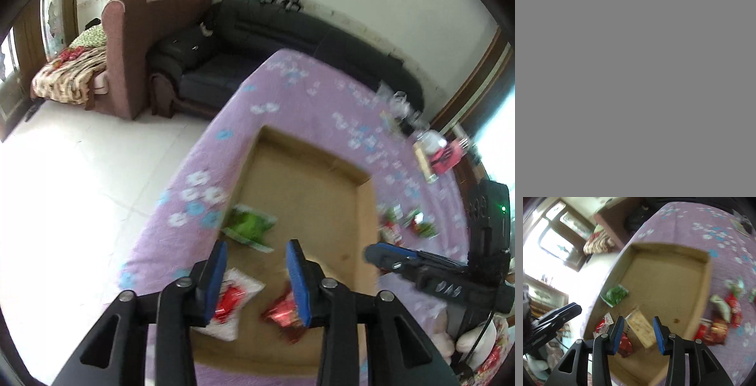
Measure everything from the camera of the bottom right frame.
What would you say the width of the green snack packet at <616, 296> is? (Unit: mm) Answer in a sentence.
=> Edge to edge, the green snack packet at <616, 296> spans 41 mm.
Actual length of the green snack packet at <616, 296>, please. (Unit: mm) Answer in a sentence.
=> Physically, the green snack packet at <616, 296> is about 62 mm in length.
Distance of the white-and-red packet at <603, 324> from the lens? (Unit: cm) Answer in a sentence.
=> The white-and-red packet at <603, 324> lies at roughly 19.9 cm from the camera.
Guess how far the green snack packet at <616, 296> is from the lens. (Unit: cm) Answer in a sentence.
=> The green snack packet at <616, 296> lies at roughly 21.2 cm from the camera.
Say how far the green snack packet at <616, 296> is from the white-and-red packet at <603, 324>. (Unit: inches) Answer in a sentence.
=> The vector from the green snack packet at <616, 296> to the white-and-red packet at <603, 324> has a length of 3.0 in.
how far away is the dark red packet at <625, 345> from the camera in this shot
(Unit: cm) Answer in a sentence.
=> From the viewpoint of this photo, the dark red packet at <625, 345> is 16.1 cm away.
